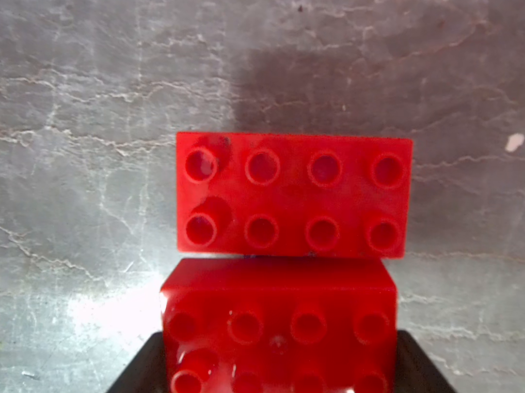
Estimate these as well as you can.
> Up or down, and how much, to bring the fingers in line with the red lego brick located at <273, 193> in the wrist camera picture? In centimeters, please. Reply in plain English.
Looking through the wrist camera, the vertical separation between the gripper's forward line and the red lego brick located at <273, 193> is 4 cm up.
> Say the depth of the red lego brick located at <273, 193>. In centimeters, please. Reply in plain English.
Judging by eye, the red lego brick located at <273, 193> is 9 cm from the camera.
